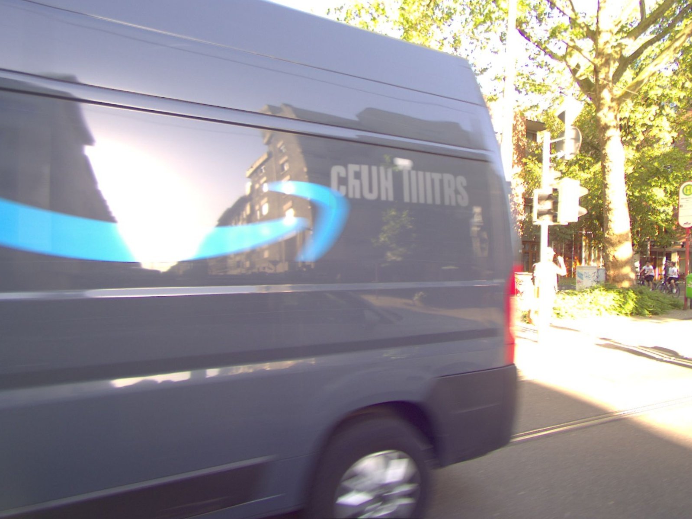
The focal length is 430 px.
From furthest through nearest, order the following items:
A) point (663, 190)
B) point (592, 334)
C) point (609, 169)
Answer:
point (663, 190) > point (609, 169) > point (592, 334)

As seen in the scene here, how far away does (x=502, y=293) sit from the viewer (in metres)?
2.38

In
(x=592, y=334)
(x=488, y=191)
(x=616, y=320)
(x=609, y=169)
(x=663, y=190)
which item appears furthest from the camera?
(x=663, y=190)

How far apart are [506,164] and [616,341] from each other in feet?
23.7

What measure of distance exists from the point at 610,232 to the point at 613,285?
151 cm

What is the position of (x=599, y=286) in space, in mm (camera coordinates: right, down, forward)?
(7476, 760, 12105)

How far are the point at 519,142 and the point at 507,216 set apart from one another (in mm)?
471

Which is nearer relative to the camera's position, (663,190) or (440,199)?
(440,199)

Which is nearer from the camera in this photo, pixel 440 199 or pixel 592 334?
pixel 440 199

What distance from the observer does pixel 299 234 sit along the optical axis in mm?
1849

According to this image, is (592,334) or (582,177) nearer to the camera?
(592,334)

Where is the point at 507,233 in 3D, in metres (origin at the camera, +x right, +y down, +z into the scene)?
(0.94, -0.14, 2.41)

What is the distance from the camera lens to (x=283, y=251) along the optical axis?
1.83m

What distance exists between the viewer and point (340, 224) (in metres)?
1.94

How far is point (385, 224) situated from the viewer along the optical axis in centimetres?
208

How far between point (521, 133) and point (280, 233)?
167 centimetres

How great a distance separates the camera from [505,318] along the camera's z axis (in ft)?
7.85

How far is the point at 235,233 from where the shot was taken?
1766mm

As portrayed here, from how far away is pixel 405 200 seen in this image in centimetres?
209

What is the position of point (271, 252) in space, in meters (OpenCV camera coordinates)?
(-0.31, -0.03, 1.81)

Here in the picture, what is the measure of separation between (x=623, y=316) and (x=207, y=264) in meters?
11.8

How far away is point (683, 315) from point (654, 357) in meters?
5.03

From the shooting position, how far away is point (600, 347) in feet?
23.7
